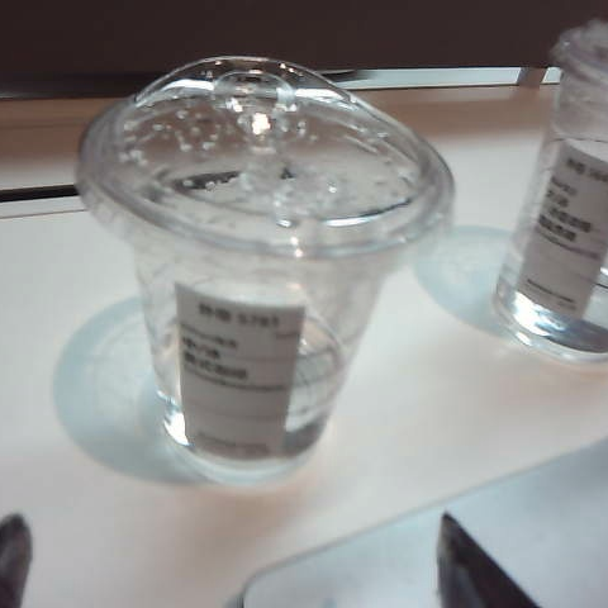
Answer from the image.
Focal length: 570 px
How far ahead, along the approach direction, is the laptop at (580, 519) from the gripper fingers? ~0.062m
In the gripper's frame, what is the left/right and up/down move toward the coffee cup at (257, 266)? right 0.002m; up 0.023m
Gripper aimed at the laptop at (580, 519), within 0.05m? nope
Compute the distance along the gripper's forward axis from the finger tips to the coffee cup at (257, 266). ~0.056m
